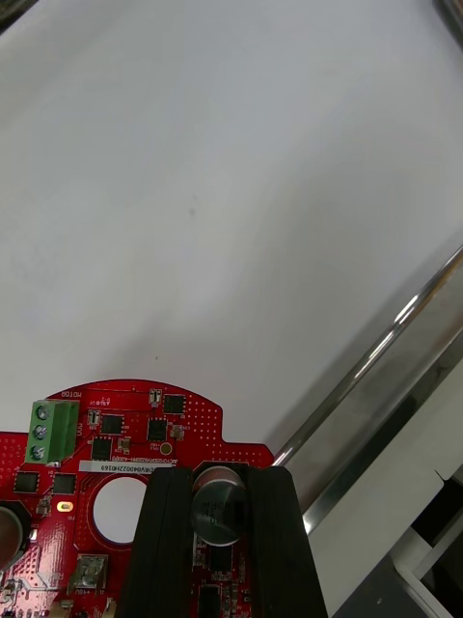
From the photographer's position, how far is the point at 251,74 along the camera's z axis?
0.549ft

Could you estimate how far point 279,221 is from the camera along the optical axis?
17.8cm

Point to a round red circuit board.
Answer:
(116, 454)

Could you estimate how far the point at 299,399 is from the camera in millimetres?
190

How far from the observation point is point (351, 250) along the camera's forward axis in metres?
0.188

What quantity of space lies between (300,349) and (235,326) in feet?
0.116

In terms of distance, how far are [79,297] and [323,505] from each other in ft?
0.473

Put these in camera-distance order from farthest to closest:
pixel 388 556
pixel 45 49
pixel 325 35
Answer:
1. pixel 388 556
2. pixel 325 35
3. pixel 45 49

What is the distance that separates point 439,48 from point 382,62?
0.109 feet

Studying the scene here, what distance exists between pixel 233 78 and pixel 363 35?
0.068 meters

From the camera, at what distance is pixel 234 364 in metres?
0.181

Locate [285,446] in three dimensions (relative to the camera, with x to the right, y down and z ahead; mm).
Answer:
(31, 73, 188)

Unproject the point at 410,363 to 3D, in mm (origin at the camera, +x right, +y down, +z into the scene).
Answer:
(89, 30, 178)

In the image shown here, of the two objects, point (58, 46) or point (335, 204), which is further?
point (335, 204)

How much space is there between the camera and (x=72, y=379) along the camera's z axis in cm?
16.5

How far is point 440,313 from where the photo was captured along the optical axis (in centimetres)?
18.0

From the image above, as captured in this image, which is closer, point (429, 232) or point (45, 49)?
point (45, 49)

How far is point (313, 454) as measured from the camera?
18.2 centimetres
